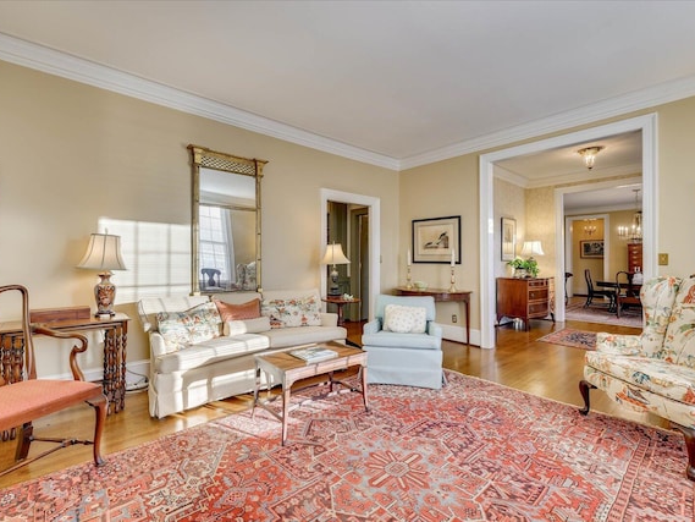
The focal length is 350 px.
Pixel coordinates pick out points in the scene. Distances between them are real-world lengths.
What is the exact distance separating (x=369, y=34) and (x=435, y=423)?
9.58ft

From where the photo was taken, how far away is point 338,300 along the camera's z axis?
4342mm

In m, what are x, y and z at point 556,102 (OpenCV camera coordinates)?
(2.23, -1.70, 3.66)

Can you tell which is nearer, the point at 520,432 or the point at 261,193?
the point at 520,432

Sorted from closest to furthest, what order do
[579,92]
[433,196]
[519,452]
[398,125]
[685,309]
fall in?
[519,452] < [685,309] < [579,92] < [398,125] < [433,196]

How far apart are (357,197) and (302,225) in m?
1.10

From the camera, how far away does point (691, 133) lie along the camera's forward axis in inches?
123

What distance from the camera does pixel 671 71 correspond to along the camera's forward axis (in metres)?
3.04

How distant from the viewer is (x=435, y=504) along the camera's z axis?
5.53 feet

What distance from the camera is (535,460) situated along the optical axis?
2050 mm

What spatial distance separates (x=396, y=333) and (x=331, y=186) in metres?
2.42

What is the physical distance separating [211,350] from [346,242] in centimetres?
415

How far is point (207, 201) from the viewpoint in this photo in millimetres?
3744

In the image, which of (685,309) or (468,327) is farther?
(468,327)

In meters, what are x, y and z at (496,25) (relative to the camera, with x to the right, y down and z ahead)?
(1.07, -1.69, 2.46)

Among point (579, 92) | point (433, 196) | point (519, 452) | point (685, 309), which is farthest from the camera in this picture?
point (433, 196)

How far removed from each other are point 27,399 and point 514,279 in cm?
609

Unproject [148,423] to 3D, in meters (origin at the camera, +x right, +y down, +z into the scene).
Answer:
(-1.47, 1.20, 2.58)

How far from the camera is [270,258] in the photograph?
4.25m

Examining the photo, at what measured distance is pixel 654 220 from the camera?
10.8 feet

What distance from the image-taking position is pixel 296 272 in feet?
14.8

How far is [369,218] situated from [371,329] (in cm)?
254

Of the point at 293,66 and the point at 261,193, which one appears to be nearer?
the point at 293,66
